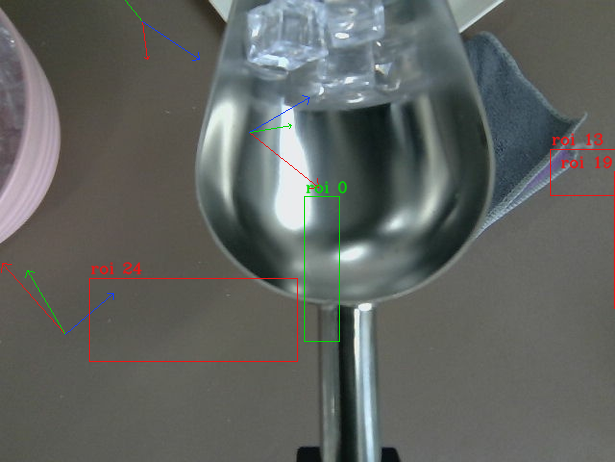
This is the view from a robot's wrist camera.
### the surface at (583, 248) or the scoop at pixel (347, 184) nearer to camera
It looks like the scoop at pixel (347, 184) is nearer.

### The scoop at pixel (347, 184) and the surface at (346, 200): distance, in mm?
Estimated: 5 mm.

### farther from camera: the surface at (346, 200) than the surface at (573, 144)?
no

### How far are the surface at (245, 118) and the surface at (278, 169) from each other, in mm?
Just about 21 mm.

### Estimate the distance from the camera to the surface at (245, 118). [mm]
It's about 145 mm away.

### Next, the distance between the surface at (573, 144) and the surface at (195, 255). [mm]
Close to 308 mm.

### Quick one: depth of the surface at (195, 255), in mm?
It's 344 mm away.

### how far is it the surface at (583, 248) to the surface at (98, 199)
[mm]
approx 379 mm

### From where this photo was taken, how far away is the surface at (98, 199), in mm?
I'd estimate 350 mm.

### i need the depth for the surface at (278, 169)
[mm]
Maybe 140 mm.

